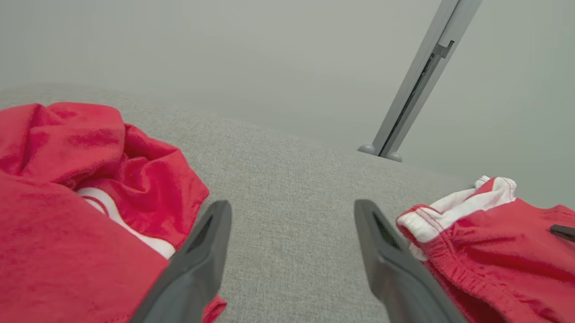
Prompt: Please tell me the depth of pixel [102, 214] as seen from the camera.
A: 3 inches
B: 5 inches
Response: B

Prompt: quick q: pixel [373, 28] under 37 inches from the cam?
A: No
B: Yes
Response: B

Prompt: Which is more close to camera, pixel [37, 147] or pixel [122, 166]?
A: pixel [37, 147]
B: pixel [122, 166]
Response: A

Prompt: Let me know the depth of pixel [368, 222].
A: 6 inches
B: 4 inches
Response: B

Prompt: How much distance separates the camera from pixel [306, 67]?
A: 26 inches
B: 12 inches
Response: A

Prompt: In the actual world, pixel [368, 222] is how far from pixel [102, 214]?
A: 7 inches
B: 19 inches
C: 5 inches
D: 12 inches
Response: C

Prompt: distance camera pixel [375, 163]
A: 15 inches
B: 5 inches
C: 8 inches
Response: A

